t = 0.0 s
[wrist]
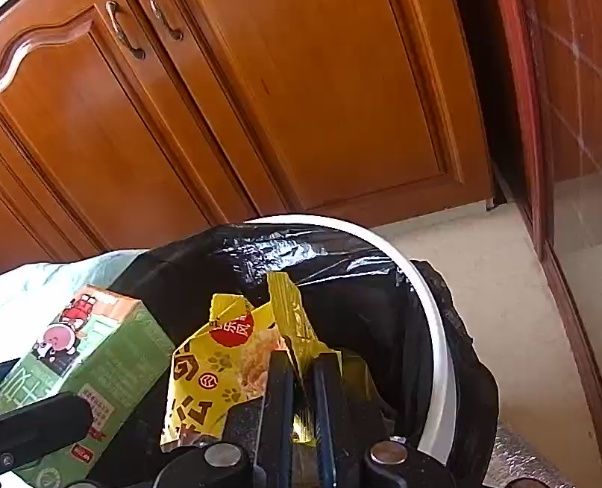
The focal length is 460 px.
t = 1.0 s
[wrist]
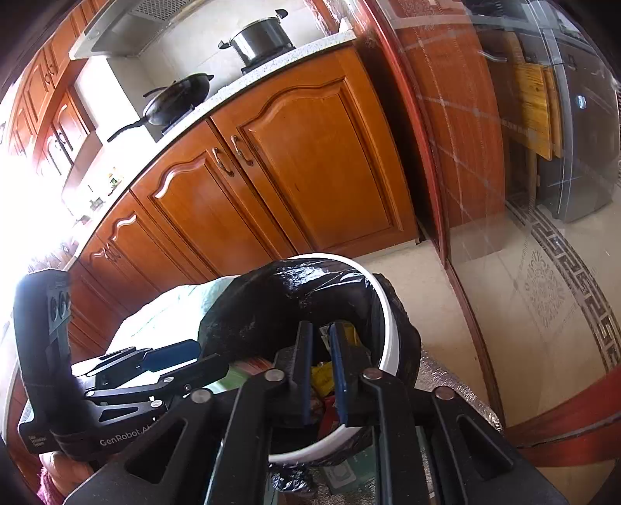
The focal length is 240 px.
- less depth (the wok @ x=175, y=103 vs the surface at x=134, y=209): The wok @ x=175, y=103.
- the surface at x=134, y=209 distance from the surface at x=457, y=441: 1.090 m.
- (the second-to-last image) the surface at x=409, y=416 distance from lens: 0.229 m.
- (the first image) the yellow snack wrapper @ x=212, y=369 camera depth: 0.130 m.
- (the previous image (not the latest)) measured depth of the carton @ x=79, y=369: 0.151 m.
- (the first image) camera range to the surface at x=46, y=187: 0.866 m.
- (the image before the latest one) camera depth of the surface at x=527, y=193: 0.736 m.
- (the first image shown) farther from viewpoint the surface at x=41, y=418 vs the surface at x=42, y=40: The surface at x=42, y=40.
